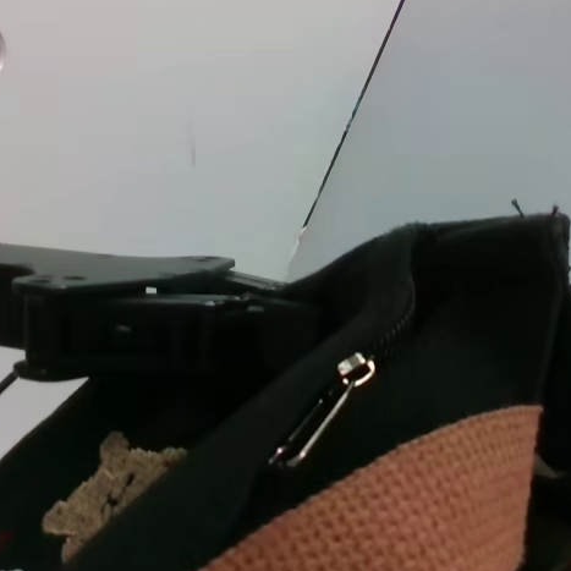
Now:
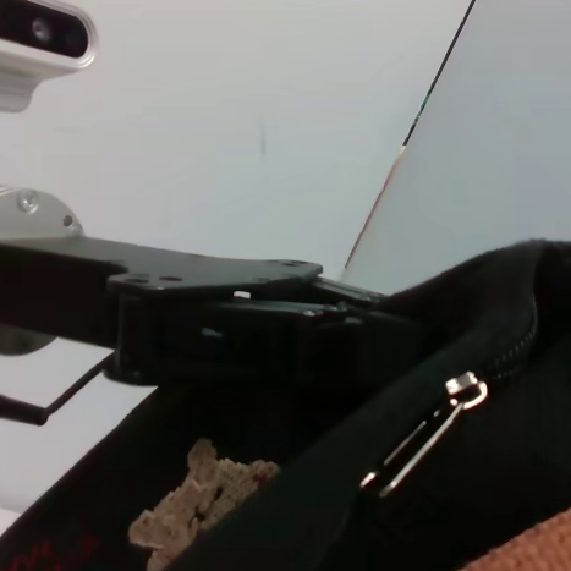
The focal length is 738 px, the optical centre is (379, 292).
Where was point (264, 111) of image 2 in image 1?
[195, 121]
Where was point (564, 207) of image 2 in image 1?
[495, 200]
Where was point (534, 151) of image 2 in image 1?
[464, 147]
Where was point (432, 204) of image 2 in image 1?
[368, 205]
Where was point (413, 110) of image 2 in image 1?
[344, 117]
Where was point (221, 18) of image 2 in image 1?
[145, 30]
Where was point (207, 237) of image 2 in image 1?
[144, 250]
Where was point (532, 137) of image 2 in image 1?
[461, 134]
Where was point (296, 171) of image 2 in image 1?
[231, 179]
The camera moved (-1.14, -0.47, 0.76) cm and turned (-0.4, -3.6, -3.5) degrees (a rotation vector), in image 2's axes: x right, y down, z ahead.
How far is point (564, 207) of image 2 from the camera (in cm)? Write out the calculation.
In image 1: (495, 200)
Lens distortion: small
With the camera's turn undone = (495, 200) rotated by (0.4, 3.6, 3.5) degrees = (549, 202)
Shift in x = 549 - 564 = -15 px
Pixels from centre = 549 - 379 = 170 px
Depth = (focal length · move right - pixels from centre · move ahead) / shift = (738 · (-1.14) - 170 · 0.76) / (-15) = (-841.32 - 129.2) / (-15) = -970.52 / (-15) = 64.7 cm
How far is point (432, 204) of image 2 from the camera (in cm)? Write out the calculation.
In image 1: (368, 205)
Lens distortion: small
With the camera's turn undone = (368, 205) rotated by (0.4, 3.6, 3.5) degrees = (420, 201)
Shift in x = 420 - 432 = -12 px
Pixels from centre = 420 - 379 = 41 px
Depth = (focal length · move right - pixels from centre · move ahead) / shift = (738 · (-1.14) - 41 · 0.76) / (-12) = (-841.32 - 31.16) / (-12) = -872.48 / (-12) = 72.7 cm
